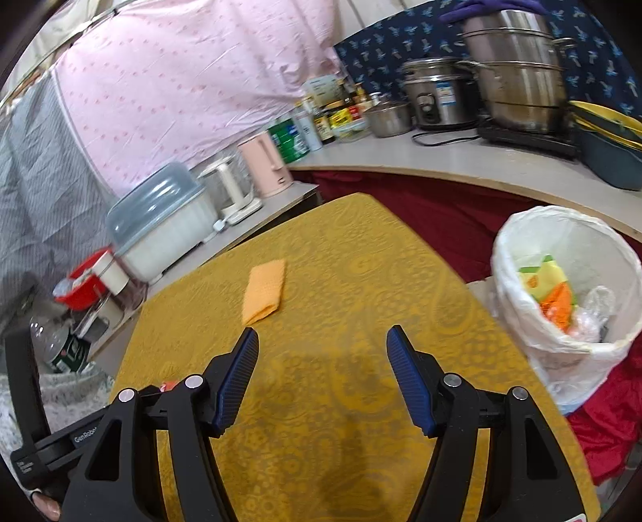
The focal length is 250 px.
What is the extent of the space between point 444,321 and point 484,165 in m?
0.37

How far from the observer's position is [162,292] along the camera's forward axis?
58.4cm

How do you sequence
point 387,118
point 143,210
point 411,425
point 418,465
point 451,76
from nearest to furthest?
point 418,465 < point 411,425 < point 451,76 < point 143,210 < point 387,118

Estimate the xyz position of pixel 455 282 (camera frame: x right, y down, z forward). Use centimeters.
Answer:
(15.8, 1.5, 26.8)

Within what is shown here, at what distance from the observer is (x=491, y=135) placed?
0.44 meters

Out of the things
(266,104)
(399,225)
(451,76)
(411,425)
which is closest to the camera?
(411,425)

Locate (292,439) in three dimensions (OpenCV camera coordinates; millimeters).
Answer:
(-29, 164, 200)

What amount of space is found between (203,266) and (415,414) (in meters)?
0.62

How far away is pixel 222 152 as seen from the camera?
2.972 ft

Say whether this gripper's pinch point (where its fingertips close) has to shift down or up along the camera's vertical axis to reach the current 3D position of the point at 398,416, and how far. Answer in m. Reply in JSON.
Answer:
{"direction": "down", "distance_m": 0.092}

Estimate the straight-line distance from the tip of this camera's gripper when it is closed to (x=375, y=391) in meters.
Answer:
0.12

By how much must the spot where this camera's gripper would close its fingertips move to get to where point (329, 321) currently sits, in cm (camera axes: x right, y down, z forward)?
(0.7, 2.7, 17.1)

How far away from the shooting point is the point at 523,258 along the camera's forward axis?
0.941 feet

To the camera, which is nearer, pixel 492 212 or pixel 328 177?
pixel 492 212

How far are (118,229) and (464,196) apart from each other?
1043 millimetres

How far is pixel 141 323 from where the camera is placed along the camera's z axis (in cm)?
51.4

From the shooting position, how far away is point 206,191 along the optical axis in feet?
2.48

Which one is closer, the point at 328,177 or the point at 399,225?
the point at 399,225

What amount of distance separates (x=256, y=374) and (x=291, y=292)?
0.14 metres

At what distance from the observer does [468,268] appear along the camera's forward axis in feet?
2.21

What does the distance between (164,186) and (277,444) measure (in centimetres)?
84.0

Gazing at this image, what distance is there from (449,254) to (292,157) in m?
0.73

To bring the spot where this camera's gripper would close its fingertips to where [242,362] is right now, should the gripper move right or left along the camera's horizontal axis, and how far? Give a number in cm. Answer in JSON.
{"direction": "left", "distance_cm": 3.3}

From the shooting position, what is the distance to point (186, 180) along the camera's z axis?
736 mm

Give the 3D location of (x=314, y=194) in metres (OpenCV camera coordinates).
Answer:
(-0.027, -0.254, 0.811)

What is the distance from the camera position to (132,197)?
650 mm

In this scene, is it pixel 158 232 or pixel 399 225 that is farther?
pixel 158 232
